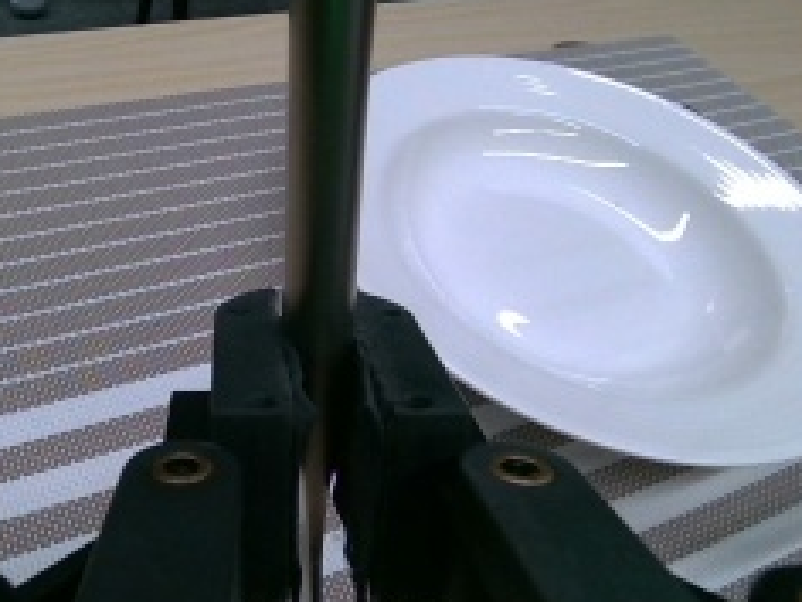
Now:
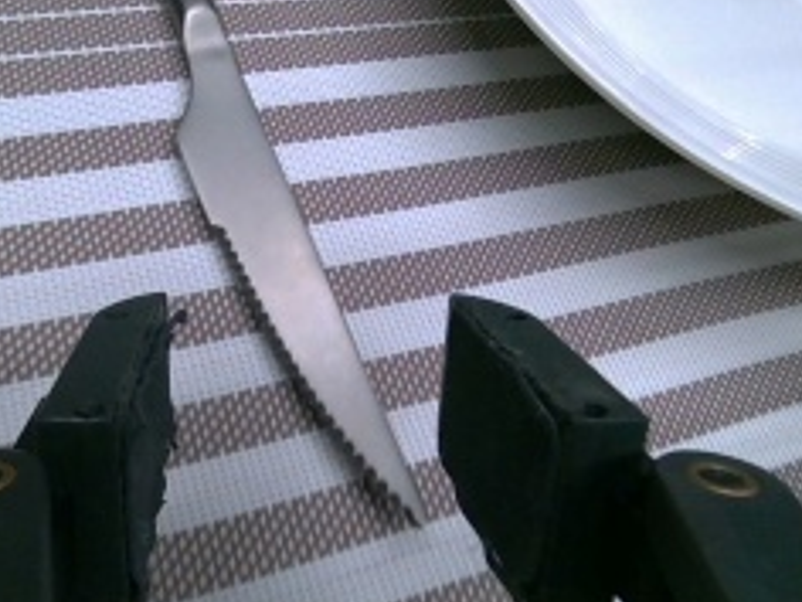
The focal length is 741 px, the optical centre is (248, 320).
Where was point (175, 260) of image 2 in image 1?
hidden
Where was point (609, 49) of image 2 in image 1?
[449, 328]
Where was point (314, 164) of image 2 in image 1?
hidden
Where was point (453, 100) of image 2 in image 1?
hidden
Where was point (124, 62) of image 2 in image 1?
[104, 370]
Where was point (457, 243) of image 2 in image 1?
hidden
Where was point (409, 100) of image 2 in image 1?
hidden
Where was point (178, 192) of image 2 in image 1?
hidden
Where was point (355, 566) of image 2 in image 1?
out of view
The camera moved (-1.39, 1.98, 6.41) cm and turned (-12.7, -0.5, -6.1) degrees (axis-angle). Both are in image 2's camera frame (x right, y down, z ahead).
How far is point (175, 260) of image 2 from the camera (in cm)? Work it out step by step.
Match in image 1: hidden, so can't triangulate
Depth by eye ≈ 15.6 cm
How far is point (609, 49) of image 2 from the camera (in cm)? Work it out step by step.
Match in image 1: (449, 328)
Lens distortion: small
With the camera's turn undone = (449, 328) rotated by (12.7, 0.5, 6.1) degrees = (467, 184)
Parallax in x = 467 - 609 = -142 px
Pixels from centre = 467 - 248 = 219 px
Depth = (focal length · move right - pixels from centre · move ahead) / parallax = (741 · (-1.39) - 219 · 6.41) / (-142) = (-1029.99 - 1403.79) / (-142) = -2433.78 / (-142) = 17.1 cm
